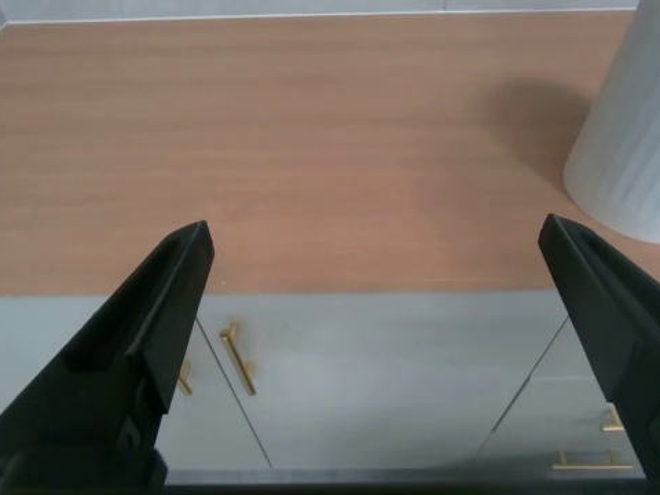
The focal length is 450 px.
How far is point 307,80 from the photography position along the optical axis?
68.5 centimetres

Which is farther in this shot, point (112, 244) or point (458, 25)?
point (458, 25)

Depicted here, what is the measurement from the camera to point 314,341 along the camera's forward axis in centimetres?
49.3

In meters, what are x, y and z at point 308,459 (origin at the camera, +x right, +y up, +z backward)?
(-0.041, -0.418, -0.880)

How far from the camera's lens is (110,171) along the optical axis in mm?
552

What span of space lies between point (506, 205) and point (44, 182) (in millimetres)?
533

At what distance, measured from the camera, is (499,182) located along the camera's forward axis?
0.505 meters

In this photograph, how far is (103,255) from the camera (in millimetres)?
457

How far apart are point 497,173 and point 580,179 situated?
88 mm

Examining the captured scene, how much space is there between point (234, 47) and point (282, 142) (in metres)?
0.311

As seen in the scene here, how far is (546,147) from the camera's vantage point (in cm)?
54.6

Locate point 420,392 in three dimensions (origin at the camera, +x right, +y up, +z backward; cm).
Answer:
(12.3, -19.9, -60.9)

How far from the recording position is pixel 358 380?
574mm

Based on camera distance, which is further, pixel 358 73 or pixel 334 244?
pixel 358 73

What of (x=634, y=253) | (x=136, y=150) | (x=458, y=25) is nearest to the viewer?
(x=634, y=253)

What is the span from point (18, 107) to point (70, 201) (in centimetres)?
27.0

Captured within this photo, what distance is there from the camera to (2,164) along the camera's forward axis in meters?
0.576

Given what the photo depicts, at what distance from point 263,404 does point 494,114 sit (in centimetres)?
51.6

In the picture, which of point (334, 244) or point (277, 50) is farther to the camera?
point (277, 50)

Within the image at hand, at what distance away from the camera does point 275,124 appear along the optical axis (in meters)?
0.603

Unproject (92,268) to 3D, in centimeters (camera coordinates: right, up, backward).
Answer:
(-23.1, -2.1, -44.6)

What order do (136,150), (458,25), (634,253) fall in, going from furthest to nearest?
(458,25), (136,150), (634,253)

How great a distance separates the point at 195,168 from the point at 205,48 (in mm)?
344
